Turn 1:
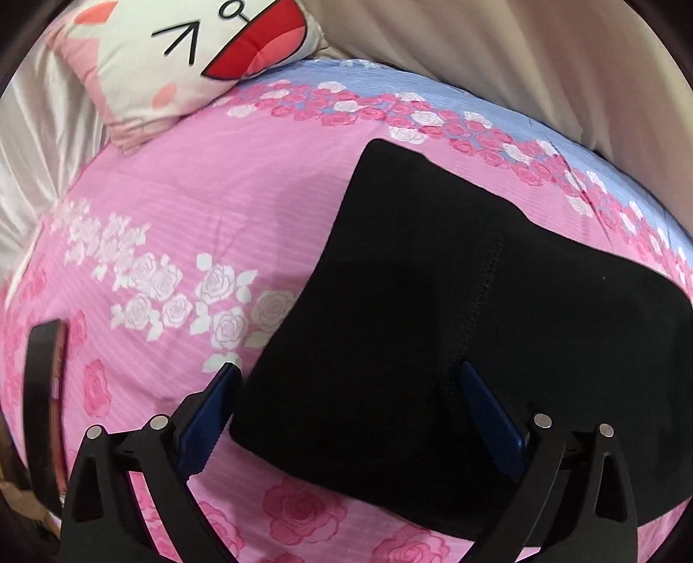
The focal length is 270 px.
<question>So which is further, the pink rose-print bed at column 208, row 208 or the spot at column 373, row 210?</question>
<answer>The pink rose-print bed at column 208, row 208</answer>
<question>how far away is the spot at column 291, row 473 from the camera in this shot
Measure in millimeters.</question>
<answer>93 mm</answer>
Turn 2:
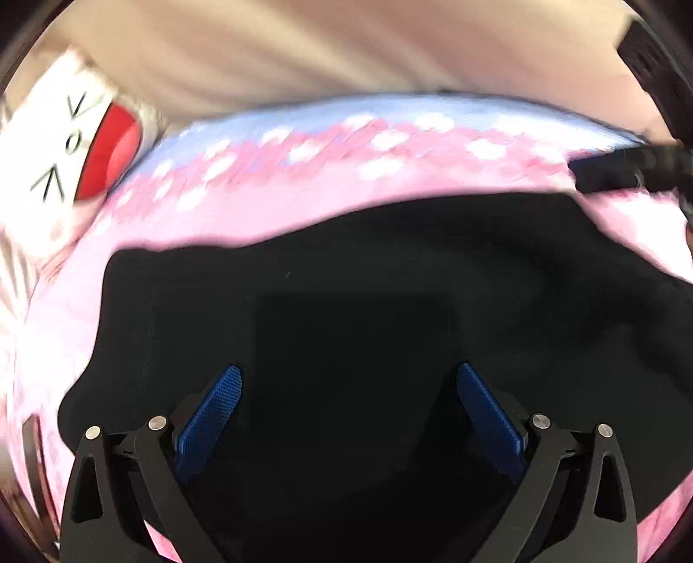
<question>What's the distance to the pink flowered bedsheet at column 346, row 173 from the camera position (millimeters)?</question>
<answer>220 mm</answer>
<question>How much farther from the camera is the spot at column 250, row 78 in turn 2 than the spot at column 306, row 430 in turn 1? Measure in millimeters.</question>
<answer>177 mm</answer>
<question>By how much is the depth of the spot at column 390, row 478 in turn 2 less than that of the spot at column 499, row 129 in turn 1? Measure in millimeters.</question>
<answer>146 mm</answer>
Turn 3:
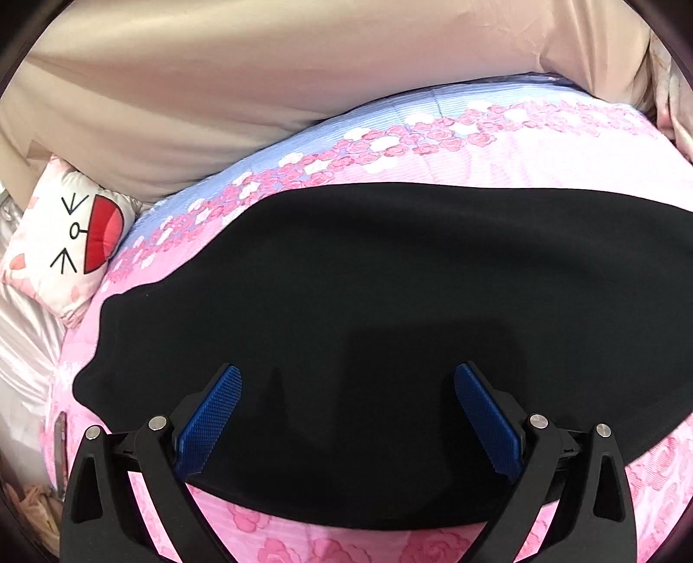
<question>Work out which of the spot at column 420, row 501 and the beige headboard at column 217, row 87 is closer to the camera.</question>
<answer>The spot at column 420, row 501</answer>
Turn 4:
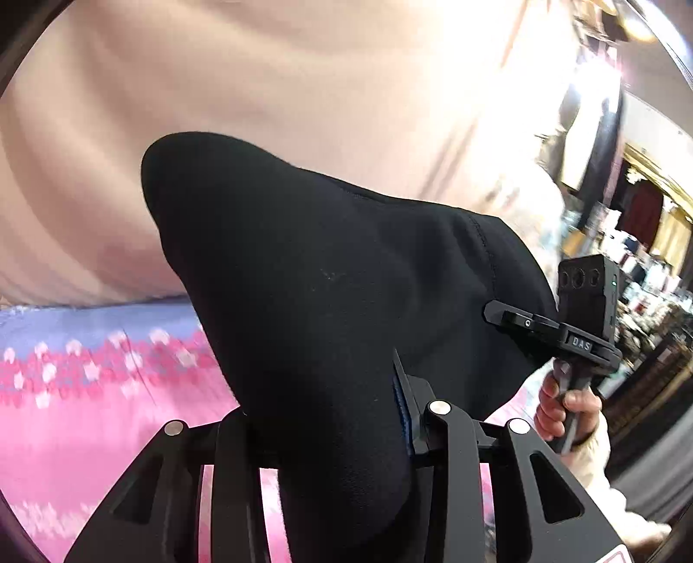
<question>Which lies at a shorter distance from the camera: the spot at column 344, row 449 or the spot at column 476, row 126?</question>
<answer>The spot at column 344, row 449</answer>
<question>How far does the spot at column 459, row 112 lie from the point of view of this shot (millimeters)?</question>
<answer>422 mm</answer>
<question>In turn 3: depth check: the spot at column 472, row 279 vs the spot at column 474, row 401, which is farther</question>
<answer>The spot at column 472, row 279</answer>
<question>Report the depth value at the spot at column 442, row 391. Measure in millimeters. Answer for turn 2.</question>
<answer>118 mm</answer>
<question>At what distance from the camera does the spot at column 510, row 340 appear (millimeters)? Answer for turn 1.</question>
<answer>107 mm</answer>
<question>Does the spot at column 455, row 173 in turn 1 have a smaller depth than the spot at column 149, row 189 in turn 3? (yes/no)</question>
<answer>Yes</answer>
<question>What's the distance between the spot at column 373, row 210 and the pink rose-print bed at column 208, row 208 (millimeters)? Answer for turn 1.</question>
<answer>122 mm</answer>
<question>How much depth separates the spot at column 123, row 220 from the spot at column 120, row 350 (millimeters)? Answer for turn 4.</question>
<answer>86 mm</answer>
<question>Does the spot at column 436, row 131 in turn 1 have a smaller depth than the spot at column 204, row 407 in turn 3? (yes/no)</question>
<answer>No</answer>
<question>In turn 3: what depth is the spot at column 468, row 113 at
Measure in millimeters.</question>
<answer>282 mm</answer>
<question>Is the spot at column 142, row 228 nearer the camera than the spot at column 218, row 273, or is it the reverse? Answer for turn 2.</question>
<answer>The spot at column 218, row 273</answer>
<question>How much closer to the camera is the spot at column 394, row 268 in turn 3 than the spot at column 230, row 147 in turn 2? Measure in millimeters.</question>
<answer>136 mm</answer>
